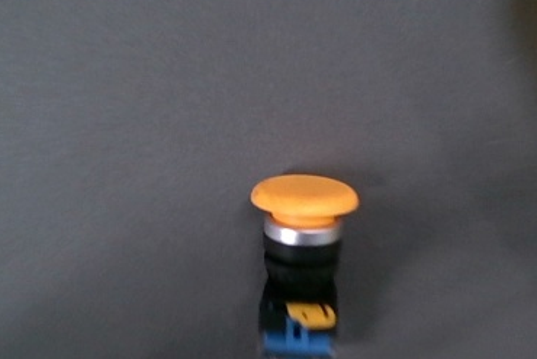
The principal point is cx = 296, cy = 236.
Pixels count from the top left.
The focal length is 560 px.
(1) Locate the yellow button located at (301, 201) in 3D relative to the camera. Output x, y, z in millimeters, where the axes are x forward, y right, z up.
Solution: (189, 1, 12)
